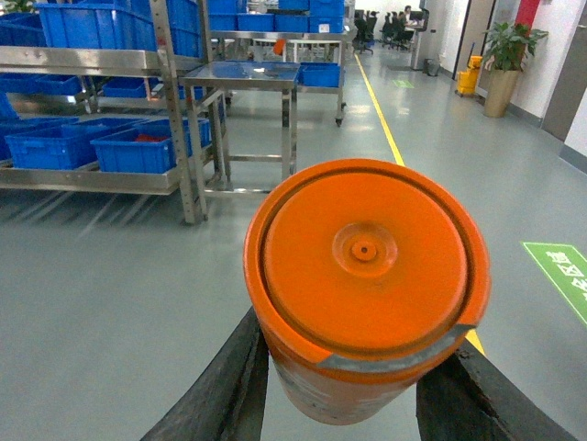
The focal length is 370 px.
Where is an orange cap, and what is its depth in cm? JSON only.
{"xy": [368, 261], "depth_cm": 6.6}
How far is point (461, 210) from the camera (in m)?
0.07
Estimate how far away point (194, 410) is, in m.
0.06
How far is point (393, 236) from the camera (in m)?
0.07
